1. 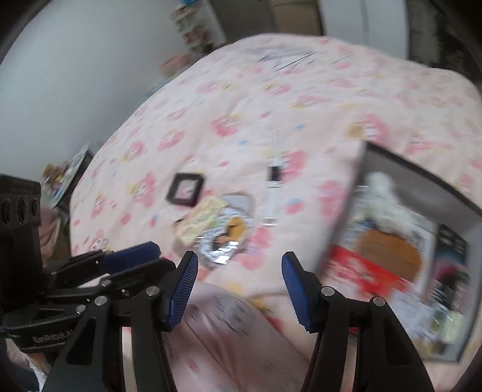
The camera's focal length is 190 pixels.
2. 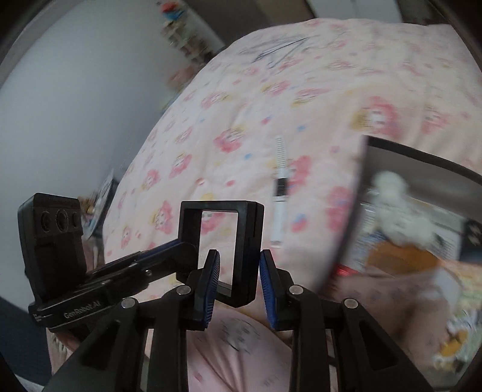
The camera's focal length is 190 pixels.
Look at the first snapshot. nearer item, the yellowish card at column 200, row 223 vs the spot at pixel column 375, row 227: spot at pixel column 375, row 227
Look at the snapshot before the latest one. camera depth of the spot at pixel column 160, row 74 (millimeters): 1534
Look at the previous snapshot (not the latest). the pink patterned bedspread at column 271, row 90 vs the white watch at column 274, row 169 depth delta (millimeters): 138
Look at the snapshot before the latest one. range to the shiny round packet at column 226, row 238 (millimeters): 306
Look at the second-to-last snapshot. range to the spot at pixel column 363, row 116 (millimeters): 295
